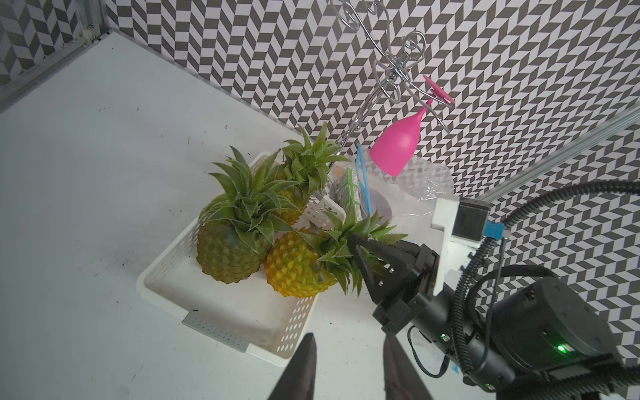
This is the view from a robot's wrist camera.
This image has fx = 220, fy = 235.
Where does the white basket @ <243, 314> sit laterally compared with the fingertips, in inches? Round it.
Left 6 inches.
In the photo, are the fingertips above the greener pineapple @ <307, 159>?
No.
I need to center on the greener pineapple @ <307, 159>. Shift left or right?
Left.
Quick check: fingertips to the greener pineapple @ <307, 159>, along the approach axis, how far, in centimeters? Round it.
30 centimeters.
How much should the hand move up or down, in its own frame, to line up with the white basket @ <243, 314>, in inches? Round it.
Down 9 inches.
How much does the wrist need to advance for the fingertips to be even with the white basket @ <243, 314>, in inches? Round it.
8 inches.
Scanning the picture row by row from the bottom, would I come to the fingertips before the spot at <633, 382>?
No.
